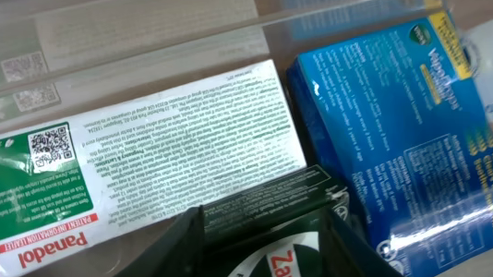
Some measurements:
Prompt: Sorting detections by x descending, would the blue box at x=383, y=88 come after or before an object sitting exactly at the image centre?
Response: before

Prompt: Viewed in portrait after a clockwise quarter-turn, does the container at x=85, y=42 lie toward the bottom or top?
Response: top

